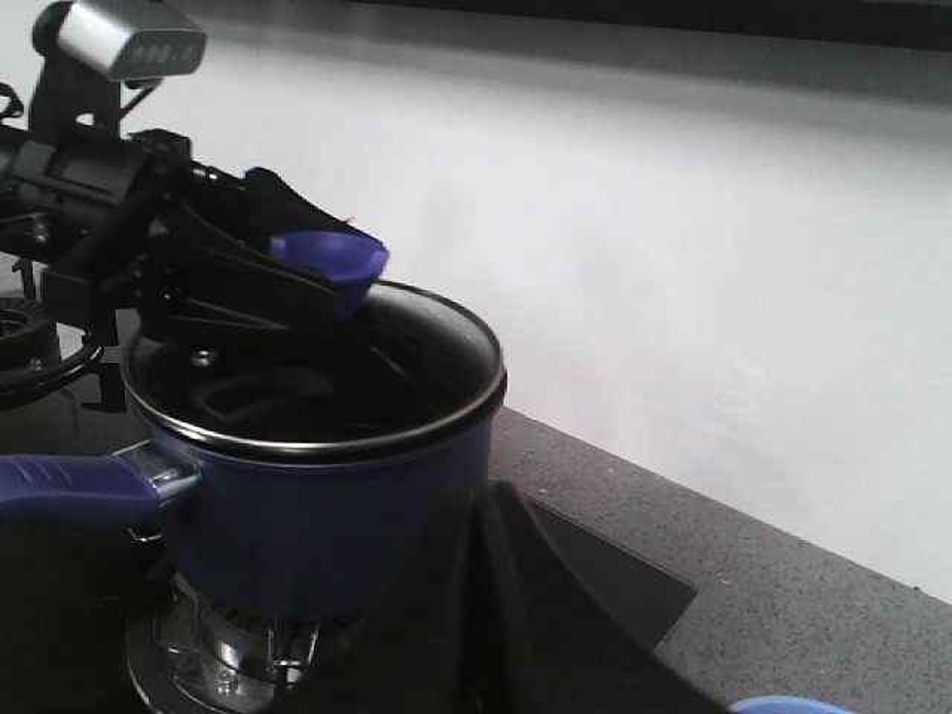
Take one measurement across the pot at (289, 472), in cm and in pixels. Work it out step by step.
Actual span ~ 16.4 cm
Edges: (54, 517), (491, 420)
Apparent span = sqrt((491 - 54)**2 + (517 - 420)**2) = 448 px
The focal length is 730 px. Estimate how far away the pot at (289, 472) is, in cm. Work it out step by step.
Distance = focal length * actual span / apparent span = 730 * 16.4 / 448 = 26.7 cm
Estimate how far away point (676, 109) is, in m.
0.480
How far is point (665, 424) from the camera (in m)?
0.552
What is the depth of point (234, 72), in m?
0.754
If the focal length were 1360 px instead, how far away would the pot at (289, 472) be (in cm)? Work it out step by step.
Distance = focal length * actual span / apparent span = 1360 * 16.4 / 448 = 49.8 cm
